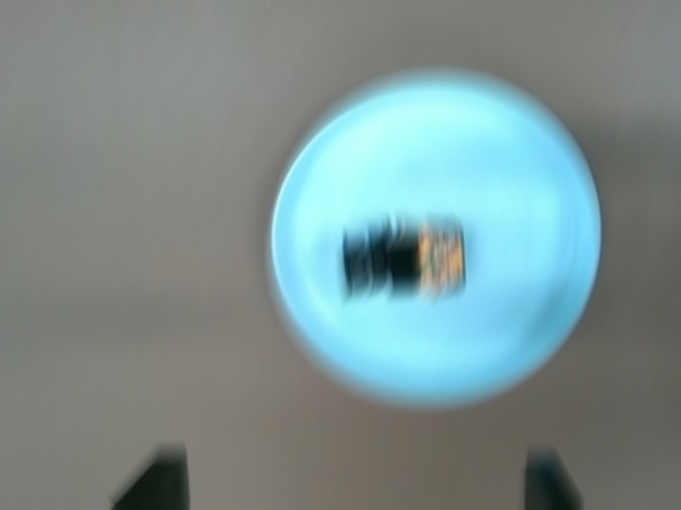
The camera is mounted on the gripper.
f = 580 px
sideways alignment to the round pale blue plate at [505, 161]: 3.0 inches right
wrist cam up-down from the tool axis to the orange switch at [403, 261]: 2.1 inches up
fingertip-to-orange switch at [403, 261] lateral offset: 0.7 inches right
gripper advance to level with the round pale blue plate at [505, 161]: 6.8 inches
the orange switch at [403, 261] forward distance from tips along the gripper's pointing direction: 6.1 inches
